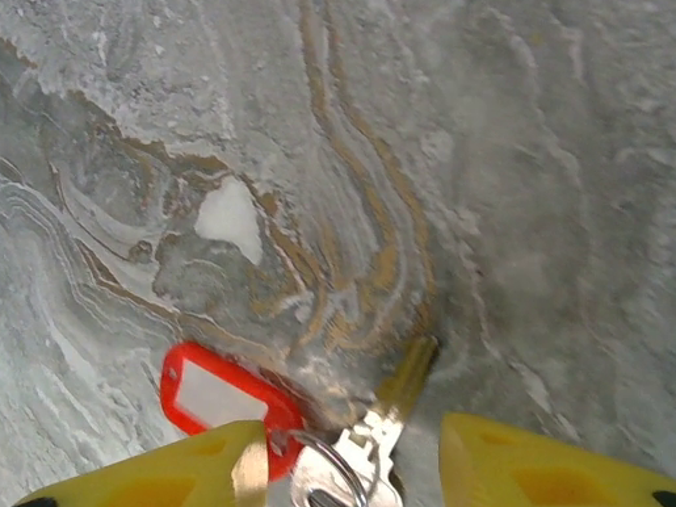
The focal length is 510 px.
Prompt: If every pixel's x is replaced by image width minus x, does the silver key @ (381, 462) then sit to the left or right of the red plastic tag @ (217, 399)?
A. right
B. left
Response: B

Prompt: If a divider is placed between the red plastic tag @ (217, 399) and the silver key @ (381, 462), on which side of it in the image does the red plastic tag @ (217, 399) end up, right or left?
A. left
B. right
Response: A

